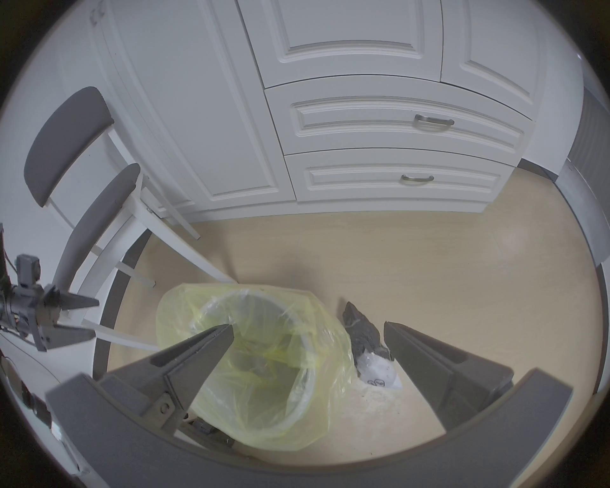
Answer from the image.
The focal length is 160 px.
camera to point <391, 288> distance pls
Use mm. 437
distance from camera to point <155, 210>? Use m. 0.684
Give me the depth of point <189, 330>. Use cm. 22.8
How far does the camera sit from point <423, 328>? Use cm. 35.7
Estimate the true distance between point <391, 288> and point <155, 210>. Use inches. 44.2
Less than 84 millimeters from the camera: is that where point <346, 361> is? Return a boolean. false
